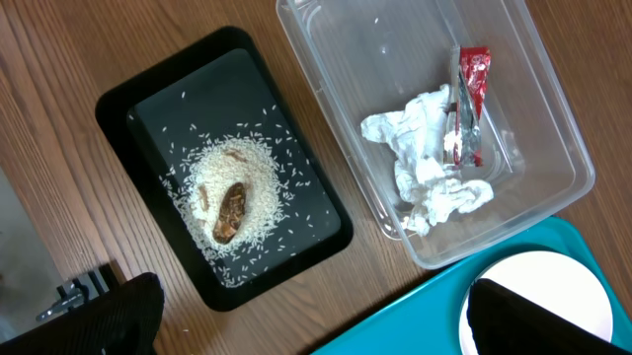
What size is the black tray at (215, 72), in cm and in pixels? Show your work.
Actual span ≈ 28.2 cm
Edge pixels: (163, 61), (285, 279)
Span in pixels = √((285 - 163)² + (279 - 61)²) = 250 px
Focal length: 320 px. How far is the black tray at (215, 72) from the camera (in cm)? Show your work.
Depth = focal length × actual span / span in pixels = 320 × 28.2 / 250 = 36.1 cm
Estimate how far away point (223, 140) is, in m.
0.373
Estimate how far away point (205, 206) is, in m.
0.374
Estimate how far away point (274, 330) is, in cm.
39.7
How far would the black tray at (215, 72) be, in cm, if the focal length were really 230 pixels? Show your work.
Depth = focal length × actual span / span in pixels = 230 × 28.2 / 250 = 25.9 cm
